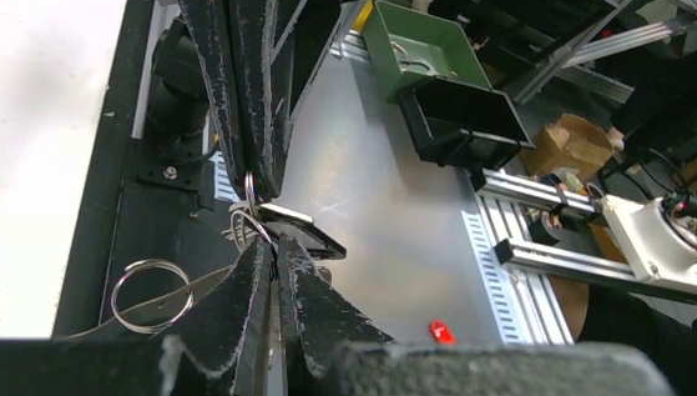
Quick one: the steel sheet at pixel (374, 188) or point (560, 291), which is farther out from the camera? Answer in a sentence.
I'd go with point (560, 291).

Quick one: point (18, 322) or point (478, 244), which is farther out from the camera? Answer in a sentence.
I'd go with point (478, 244).

Quick one: point (150, 387) or point (390, 143), which is farther out from the camera? Answer in a sentence.
I'd go with point (390, 143).

